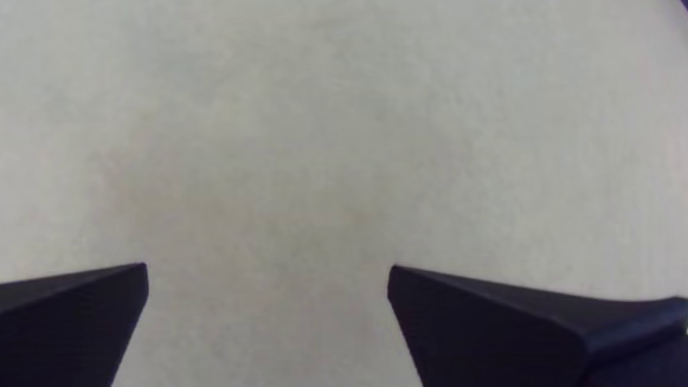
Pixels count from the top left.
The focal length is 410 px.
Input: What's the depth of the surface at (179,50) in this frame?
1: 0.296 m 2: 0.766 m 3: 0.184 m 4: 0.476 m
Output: 3: 0.184 m
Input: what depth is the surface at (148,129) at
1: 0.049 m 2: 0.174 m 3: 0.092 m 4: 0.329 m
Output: 2: 0.174 m
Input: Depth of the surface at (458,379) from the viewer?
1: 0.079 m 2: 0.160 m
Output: 1: 0.079 m
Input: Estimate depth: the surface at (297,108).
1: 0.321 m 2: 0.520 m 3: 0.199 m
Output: 3: 0.199 m
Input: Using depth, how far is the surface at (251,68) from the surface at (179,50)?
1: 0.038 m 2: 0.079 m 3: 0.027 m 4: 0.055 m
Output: 1: 0.038 m
